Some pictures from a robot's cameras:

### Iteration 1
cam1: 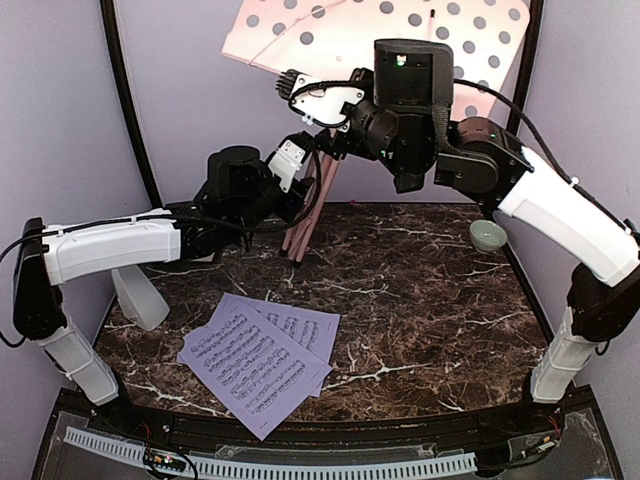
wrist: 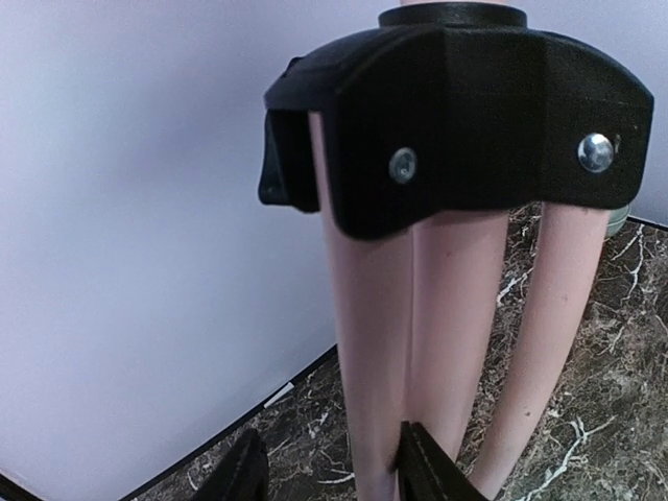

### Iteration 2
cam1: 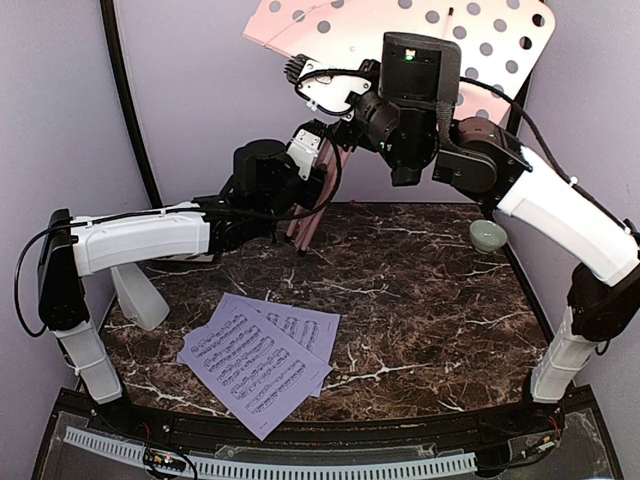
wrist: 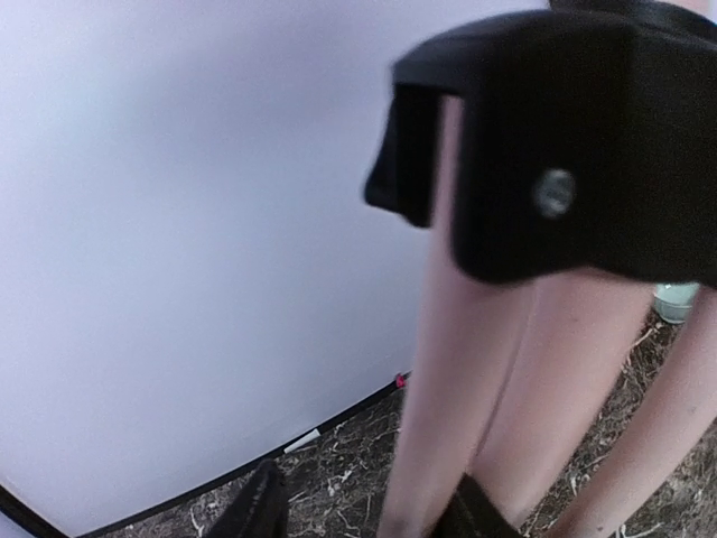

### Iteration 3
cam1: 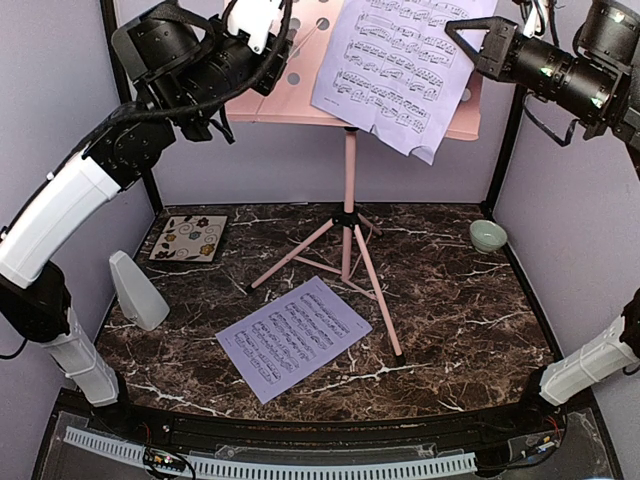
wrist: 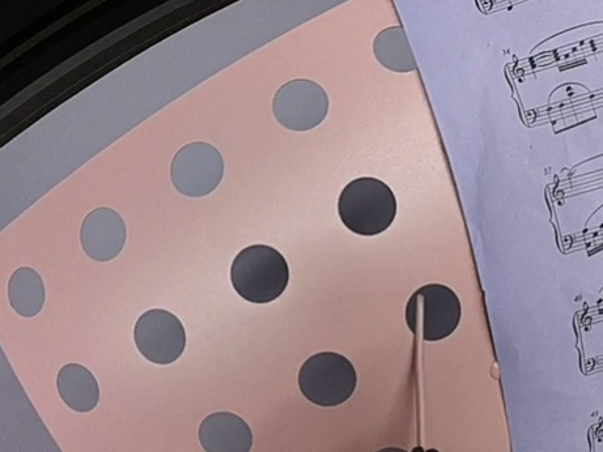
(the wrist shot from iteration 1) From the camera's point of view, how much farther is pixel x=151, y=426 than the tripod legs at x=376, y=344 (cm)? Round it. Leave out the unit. 41
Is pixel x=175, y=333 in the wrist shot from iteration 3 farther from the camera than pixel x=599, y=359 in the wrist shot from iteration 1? no
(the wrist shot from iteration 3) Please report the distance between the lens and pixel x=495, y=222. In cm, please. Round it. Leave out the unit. 14
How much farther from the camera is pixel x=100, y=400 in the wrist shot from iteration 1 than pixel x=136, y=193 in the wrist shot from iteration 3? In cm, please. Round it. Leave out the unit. 27
